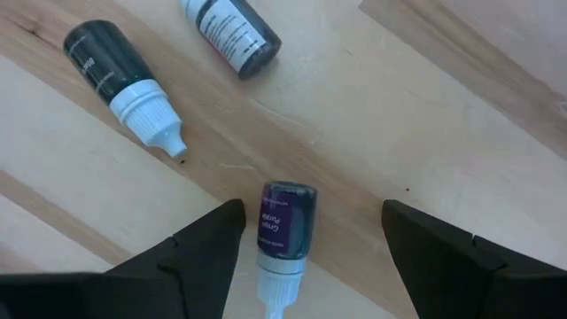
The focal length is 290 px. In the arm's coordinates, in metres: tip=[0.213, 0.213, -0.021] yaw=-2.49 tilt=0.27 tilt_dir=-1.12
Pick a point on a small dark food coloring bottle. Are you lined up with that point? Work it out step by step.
Small dark food coloring bottle: pixel (286, 221)
Going straight down, the gripper lands at: (312, 210)
Offset right in the image ~ -0.012 m
Offset up in the image ~ 0.001 m
Image right, in the arm's axes = (cos(yaw), sin(yaw)) = (cos(-2.49), sin(-2.49)) = (-0.795, -0.606)
Image up, in the arm's axes = (-sin(yaw), cos(yaw)) = (0.606, -0.795)
Move = offset right * image right + offset up * image up = -0.012 * (-0.795, -0.606) + 0.001 * (0.606, -0.795) = (0.010, 0.006) m
Target = tip + move = (0.213, 0.213) + (0.010, 0.006) = (0.223, 0.219) m
Distance to move = sqrt(0.010**2 + 0.006**2) = 0.012 m
Lined up (within 0.02 m)? 0.012 < 0.02, so yes
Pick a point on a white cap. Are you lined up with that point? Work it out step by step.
White cap: pixel (140, 106)
Going straight down, the gripper lands at: (312, 210)
Offset right in the image ~ -0.056 m
Offset up in the image ~ 0.037 m
Image right, in the arm's axes = (cos(yaw), sin(yaw)) = (cos(-2.49), sin(-2.49)) = (-0.795, -0.606)
Image up, in the arm's axes = (-sin(yaw), cos(yaw)) = (0.606, -0.795)
Move = offset right * image right + offset up * image up = -0.056 * (-0.795, -0.606) + 0.037 * (0.606, -0.795) = (0.067, 0.005) m
Target = tip + move = (0.213, 0.213) + (0.067, 0.005) = (0.280, 0.218) m
Distance to move = sqrt(0.067**2 + 0.005**2) = 0.067 m
Lined up (within 0.02 m)? 0.067 >= 0.02, so no
